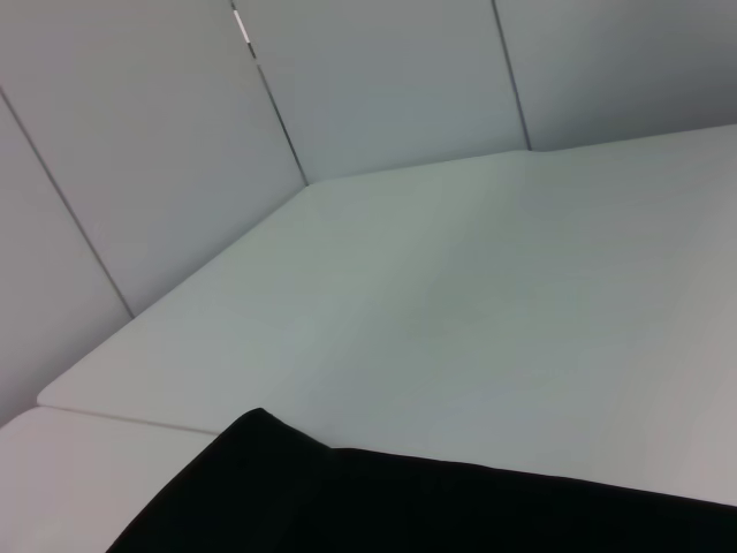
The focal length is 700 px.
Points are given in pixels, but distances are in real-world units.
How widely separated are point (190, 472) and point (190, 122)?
0.621 metres

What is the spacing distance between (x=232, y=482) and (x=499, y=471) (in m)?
0.204

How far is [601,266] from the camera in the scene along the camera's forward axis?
24.83 inches

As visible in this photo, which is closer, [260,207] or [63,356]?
[63,356]

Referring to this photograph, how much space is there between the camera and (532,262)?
2.240 ft

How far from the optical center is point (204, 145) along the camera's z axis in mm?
1049

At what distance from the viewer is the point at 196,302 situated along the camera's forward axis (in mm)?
914

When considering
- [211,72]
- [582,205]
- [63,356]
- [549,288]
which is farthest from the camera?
[211,72]

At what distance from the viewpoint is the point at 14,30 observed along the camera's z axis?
2.727ft

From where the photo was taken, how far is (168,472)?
23.16 inches

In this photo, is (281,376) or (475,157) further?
(475,157)

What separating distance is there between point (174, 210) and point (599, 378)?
2.318 feet

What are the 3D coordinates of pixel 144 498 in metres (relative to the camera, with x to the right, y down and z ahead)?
(-0.186, 0.177, 0.567)

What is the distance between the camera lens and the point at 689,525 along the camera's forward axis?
0.362 metres

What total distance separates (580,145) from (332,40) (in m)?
0.388

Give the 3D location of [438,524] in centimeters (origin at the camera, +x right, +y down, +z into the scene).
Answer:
(3.8, 14.8, 42.2)

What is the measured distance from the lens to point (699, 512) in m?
0.368

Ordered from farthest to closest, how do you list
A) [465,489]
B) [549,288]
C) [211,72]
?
[211,72] > [549,288] > [465,489]

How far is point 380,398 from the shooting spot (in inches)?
22.47

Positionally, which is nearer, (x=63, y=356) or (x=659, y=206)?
(x=659, y=206)

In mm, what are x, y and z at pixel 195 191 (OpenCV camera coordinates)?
(-268, -130, 1041)

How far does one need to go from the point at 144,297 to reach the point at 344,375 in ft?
1.556

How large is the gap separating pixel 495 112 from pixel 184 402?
570mm
